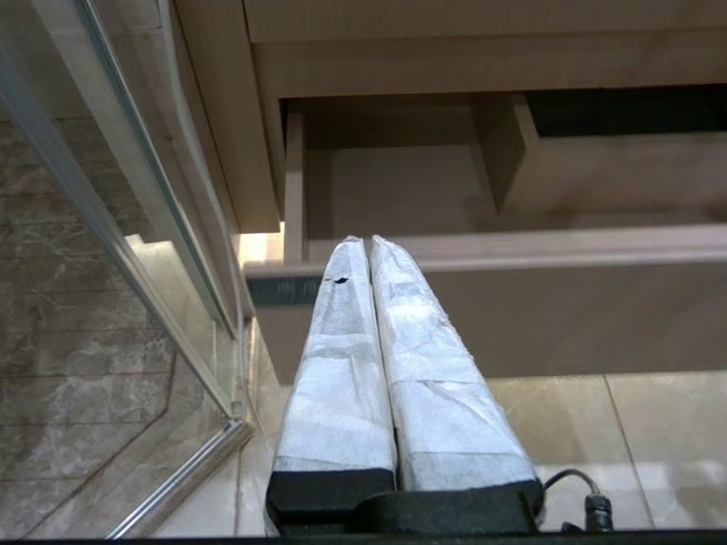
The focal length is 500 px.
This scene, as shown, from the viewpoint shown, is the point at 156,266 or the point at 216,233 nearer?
the point at 156,266

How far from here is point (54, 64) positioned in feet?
0.933

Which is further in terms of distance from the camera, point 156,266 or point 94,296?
point 94,296

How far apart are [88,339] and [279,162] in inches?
17.58

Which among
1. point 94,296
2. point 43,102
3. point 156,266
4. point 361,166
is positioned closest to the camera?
point 43,102

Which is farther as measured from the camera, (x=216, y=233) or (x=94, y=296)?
(x=94, y=296)

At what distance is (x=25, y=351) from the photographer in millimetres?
731

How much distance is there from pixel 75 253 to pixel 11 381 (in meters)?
0.239

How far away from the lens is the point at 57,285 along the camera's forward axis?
799 mm

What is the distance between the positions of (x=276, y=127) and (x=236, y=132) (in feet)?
0.148

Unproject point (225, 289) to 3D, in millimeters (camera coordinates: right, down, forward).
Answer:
(-196, 24, 684)

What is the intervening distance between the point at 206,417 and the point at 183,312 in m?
0.249

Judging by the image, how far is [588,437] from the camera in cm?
74.8

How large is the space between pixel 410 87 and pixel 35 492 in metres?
0.703

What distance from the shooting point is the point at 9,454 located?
25.58 inches

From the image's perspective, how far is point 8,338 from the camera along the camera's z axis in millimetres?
740

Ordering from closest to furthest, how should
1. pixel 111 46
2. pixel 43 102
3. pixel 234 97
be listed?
pixel 43 102 → pixel 111 46 → pixel 234 97

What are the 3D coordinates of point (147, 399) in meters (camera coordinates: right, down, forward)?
(-0.324, 0.191, 0.712)

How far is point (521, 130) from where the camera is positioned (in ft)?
1.861

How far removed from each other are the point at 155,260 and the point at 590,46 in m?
0.462

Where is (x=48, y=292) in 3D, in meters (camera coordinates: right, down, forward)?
(-0.533, 0.033, 0.791)

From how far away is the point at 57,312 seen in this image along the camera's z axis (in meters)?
0.773

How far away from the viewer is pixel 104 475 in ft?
2.122
